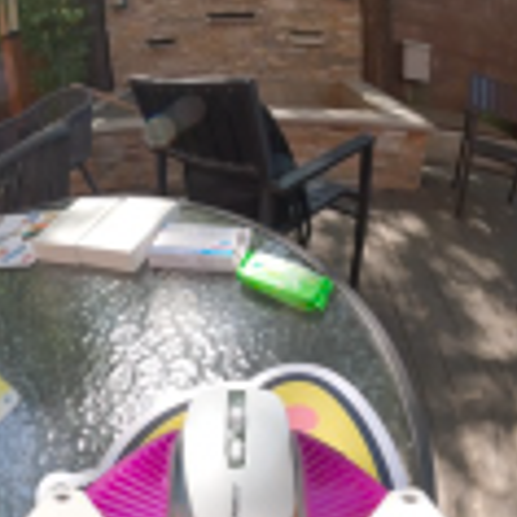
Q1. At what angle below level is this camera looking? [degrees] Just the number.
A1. 34

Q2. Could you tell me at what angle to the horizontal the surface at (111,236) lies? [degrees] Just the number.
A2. 3

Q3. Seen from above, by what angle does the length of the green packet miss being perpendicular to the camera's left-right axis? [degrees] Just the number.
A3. 56

